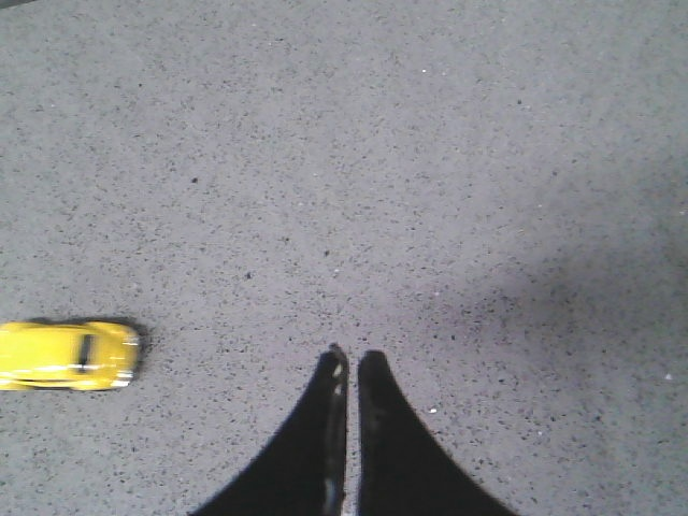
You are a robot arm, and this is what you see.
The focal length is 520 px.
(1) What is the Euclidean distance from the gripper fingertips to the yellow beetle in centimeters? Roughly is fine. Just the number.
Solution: 30
